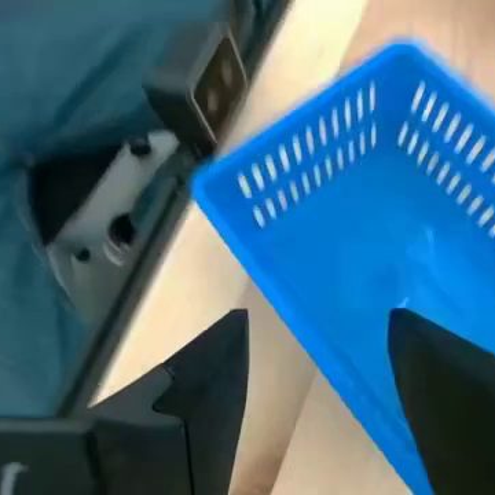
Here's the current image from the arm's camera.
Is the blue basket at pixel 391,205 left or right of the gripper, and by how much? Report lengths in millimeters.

46 millimeters right

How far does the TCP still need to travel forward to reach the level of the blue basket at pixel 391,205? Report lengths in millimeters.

119 millimeters

